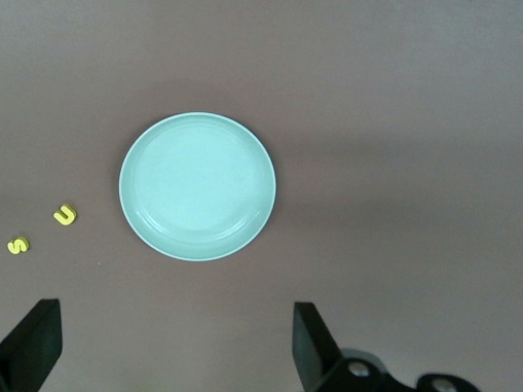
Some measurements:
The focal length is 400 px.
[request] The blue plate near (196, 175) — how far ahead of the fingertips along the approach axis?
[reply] Estimated 0.359 m.
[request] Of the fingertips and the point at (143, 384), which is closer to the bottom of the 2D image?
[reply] The point at (143, 384) is nearer the bottom of the 2D image than the fingertips.
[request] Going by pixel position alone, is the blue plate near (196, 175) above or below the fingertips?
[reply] In the camera image, the blue plate near (196, 175) is above the fingertips.
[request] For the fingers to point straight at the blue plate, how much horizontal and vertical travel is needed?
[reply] Roughly 0.001 m right and 0.006 m up.
